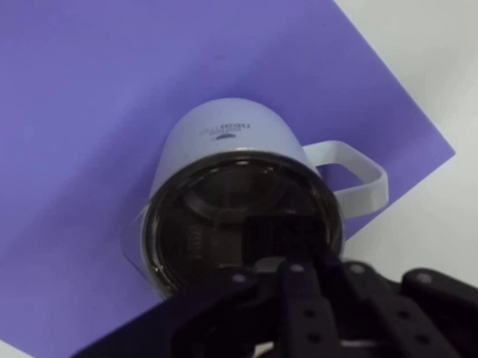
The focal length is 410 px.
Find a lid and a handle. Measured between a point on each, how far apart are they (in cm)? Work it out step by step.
Lid: pixel (236, 185), depth ≈ 17.0 cm
Handle: pixel (362, 199), depth ≈ 18.6 cm
Offset across the image ≈ 5.7 cm
Depth offset = 18.6 − 17.0 = 1.6 cm
Distance = √(offset across the image² + depth offset²) = √(5.7² + 1.6²) = 5.9 cm
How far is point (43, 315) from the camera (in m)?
0.315
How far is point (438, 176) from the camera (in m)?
0.275
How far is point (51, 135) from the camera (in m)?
0.253
